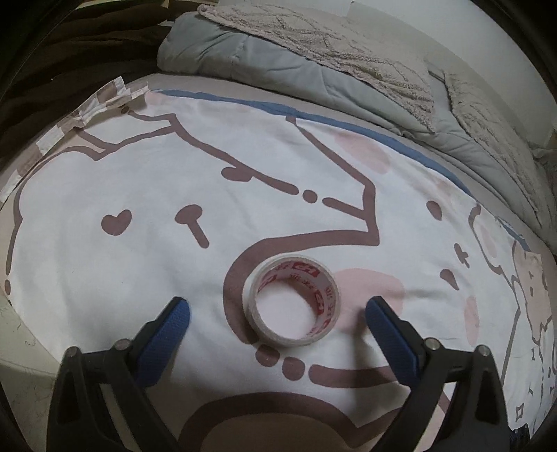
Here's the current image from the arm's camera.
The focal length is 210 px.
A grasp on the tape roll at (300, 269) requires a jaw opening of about 4.3 cm.
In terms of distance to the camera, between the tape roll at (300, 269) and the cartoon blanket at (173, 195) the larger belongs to the cartoon blanket.
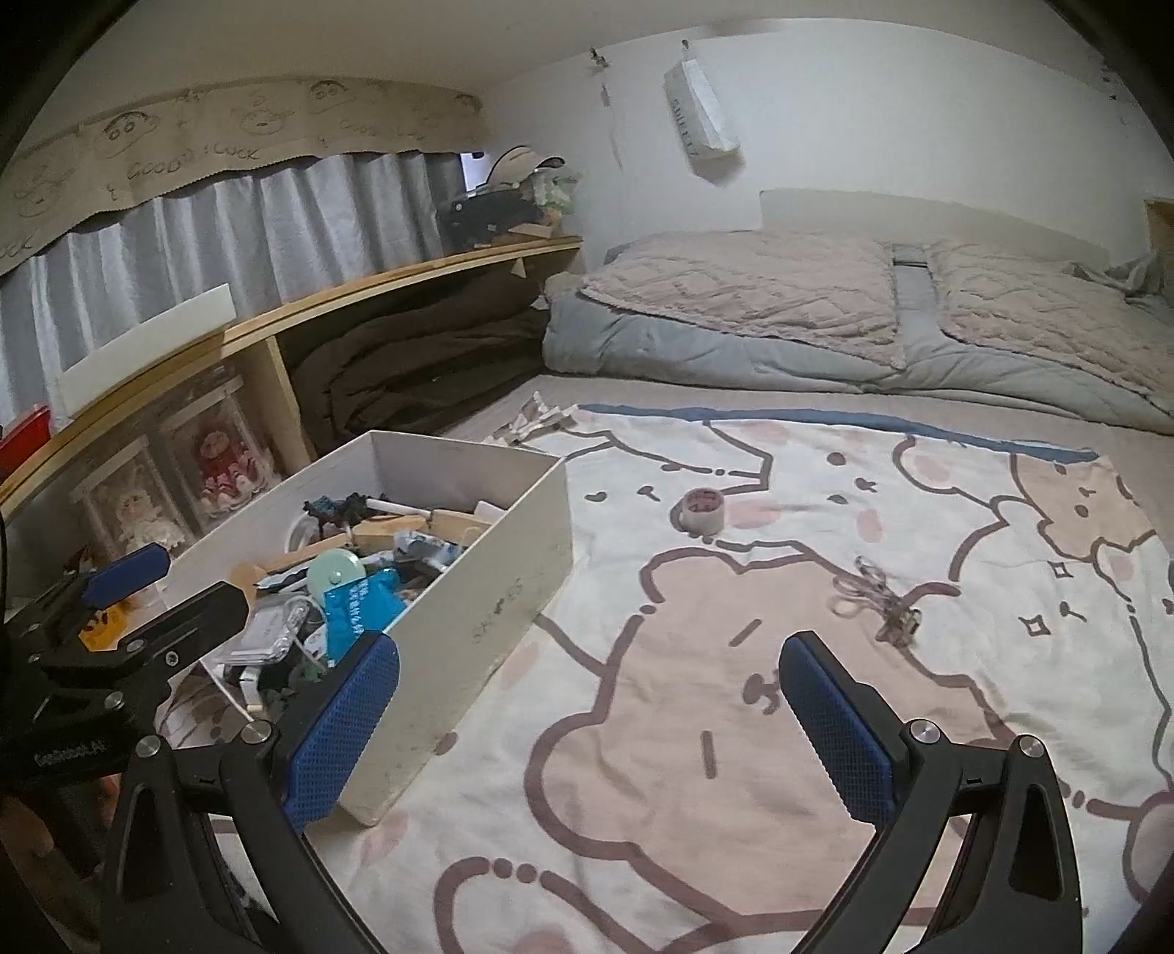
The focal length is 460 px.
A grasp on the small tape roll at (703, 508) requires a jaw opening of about 4.5 cm.
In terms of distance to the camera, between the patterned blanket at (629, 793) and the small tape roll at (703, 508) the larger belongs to the small tape roll.
